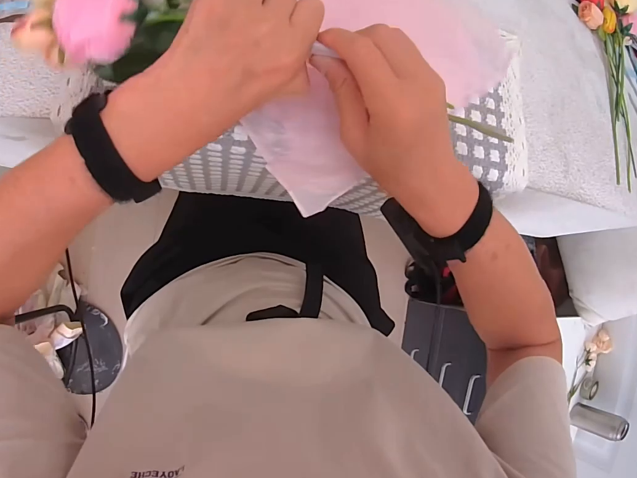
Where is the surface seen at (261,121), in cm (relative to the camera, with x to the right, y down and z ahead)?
(-4.5, -9.6, 29.4)

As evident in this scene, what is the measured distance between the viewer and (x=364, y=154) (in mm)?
254

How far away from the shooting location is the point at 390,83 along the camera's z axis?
0.715 ft

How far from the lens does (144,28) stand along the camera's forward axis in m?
0.204

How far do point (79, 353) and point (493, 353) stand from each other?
124.6 centimetres

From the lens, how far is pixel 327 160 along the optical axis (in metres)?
0.304

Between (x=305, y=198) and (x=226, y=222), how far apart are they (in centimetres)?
31.6

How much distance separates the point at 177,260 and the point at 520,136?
0.496 m

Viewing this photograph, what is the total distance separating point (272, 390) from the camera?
0.316m

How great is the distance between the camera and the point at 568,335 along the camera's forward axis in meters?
0.818

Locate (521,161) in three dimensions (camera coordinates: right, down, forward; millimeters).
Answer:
(222, -78, 360)

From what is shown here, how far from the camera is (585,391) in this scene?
80.2 centimetres

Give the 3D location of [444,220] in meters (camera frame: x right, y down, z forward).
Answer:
(0.097, -0.013, 0.279)

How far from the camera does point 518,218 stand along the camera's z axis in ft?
1.922

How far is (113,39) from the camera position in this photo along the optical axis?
178 millimetres
